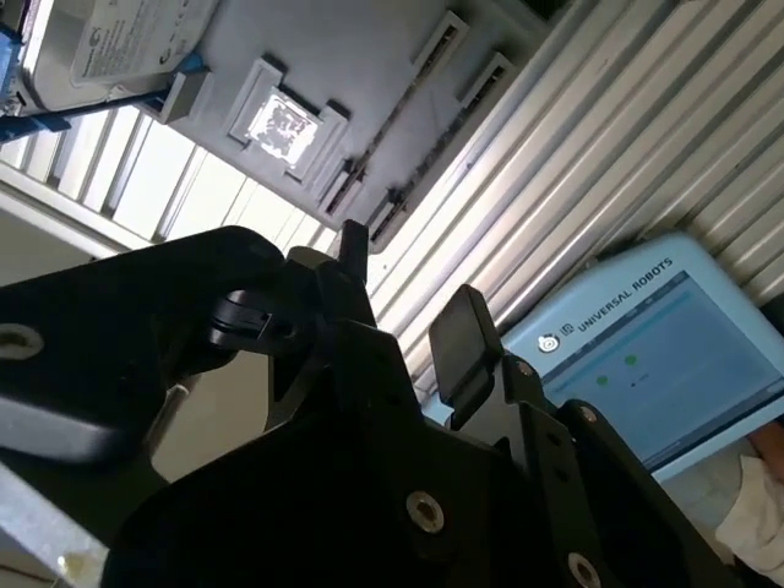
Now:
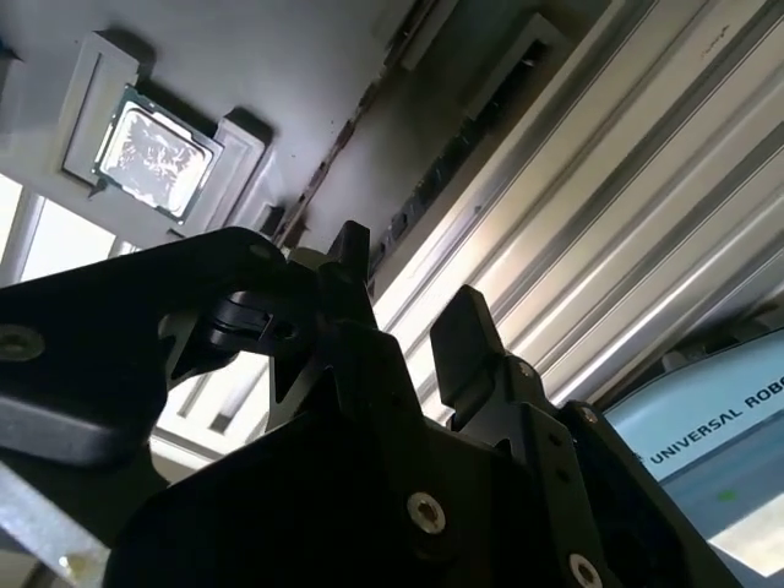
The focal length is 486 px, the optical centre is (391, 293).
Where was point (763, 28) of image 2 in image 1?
[628, 59]
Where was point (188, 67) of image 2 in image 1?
[306, 77]
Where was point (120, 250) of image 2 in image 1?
[248, 187]
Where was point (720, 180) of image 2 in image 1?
[615, 146]
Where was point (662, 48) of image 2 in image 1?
[573, 68]
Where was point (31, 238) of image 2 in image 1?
[194, 178]
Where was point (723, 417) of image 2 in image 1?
[621, 296]
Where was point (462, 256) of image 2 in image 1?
[459, 193]
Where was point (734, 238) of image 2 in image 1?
[627, 183]
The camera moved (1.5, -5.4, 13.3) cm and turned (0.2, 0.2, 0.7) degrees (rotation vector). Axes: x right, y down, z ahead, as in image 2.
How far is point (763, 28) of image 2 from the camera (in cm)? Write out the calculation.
Same point in image 1: (628, 59)
Lens distortion: small
With the camera's turn undone = (628, 59) rotated by (-0.2, -0.2, -0.7) degrees = (623, 59)
Shift in x = 623 - 763 = -140 px
Pixels from centre = 623 - 391 = 232 px
Depth = (focal length * move right - pixels from centre * move ahead) / shift = (486 * 1.5 - 232 * 13.3) / (-140) = (729 - 3085.6) / (-140) = -2356.6 / (-140) = 16.8 cm
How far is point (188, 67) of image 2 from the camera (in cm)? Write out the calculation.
Same point in image 1: (306, 77)
Lens distortion: small
With the camera's turn undone = (306, 77) rotated by (-0.2, -0.2, -0.7) degrees = (302, 80)
Shift in x = 302 - 188 = 114 px
Pixels from centre = 302 - 391 = -89 px
Depth = (focal length * move right - pixels from centre * move ahead) / shift = (486 * 1.5 - (-89) * 13.3) / 114 = (729 - (-1183.7)) / 114 = 1912.7 / 114 = 16.8 cm
